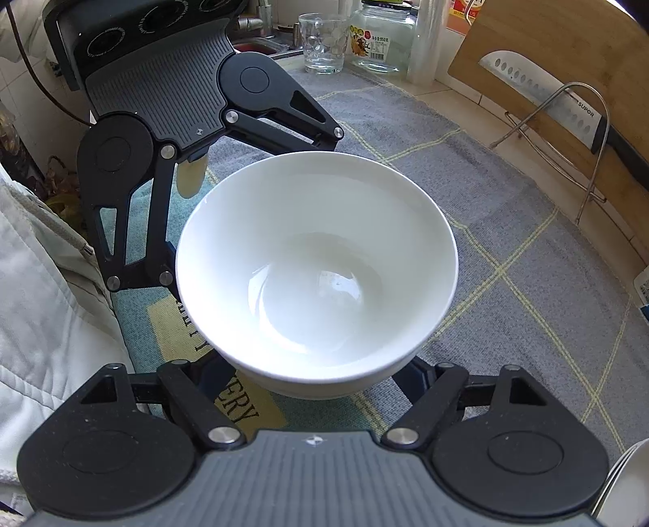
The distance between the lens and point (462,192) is 25.3 cm.
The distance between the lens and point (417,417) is 6.3 cm.
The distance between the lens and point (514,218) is 24.1 cm.
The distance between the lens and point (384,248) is 13.2 cm.
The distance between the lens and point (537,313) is 19.1 cm.
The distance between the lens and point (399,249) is 12.6 cm.
